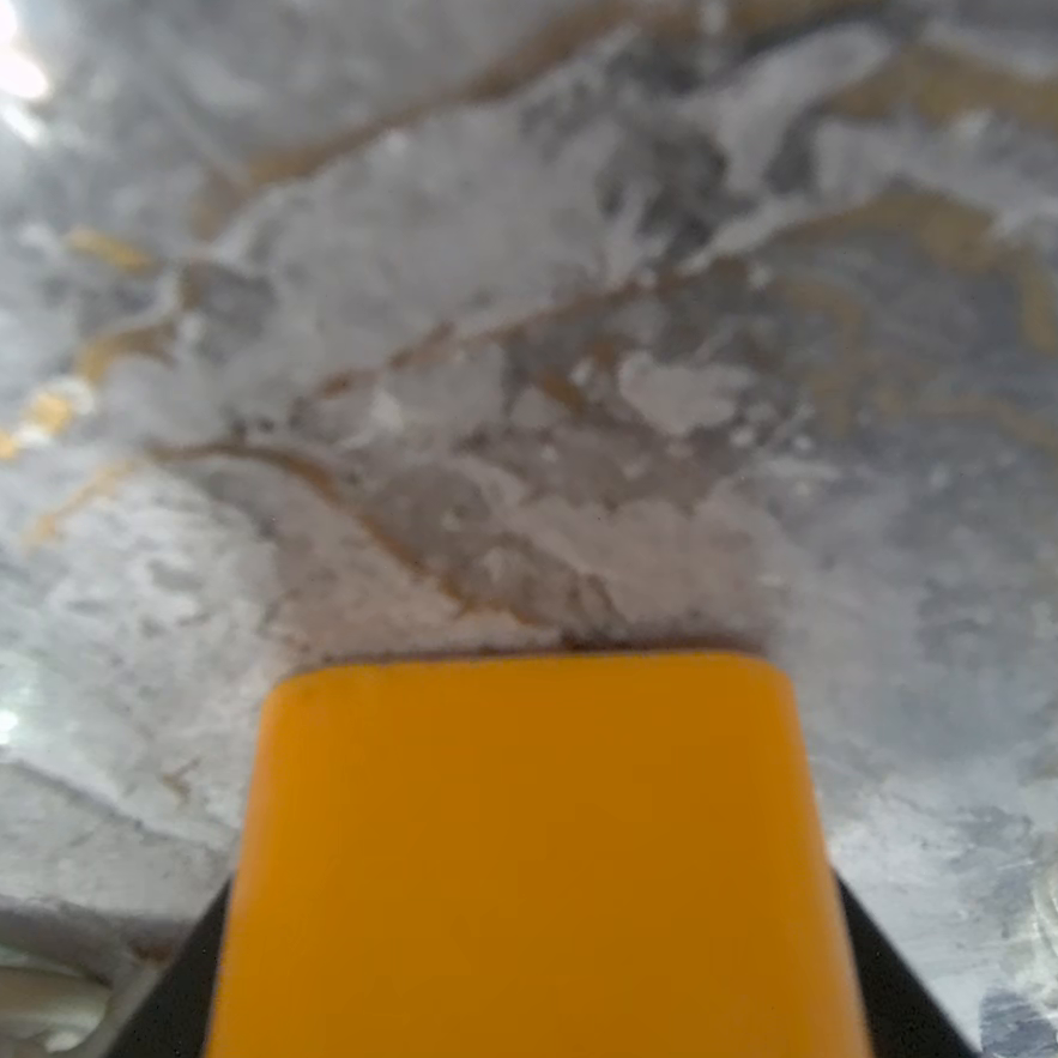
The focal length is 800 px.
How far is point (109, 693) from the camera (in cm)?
7.0
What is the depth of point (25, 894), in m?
0.107
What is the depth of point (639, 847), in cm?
6.2
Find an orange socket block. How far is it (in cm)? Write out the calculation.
Position in the image: (536, 954)
Endpoints: (226, 925), (837, 897)
Size in the image = sqrt((837 - 226)**2 + (925 - 897)**2) = 612 px
Real size ~ 4.7 cm
Distance = focal length * real size / size in the image = 800 * 4.7 / 612 = 6.1 cm
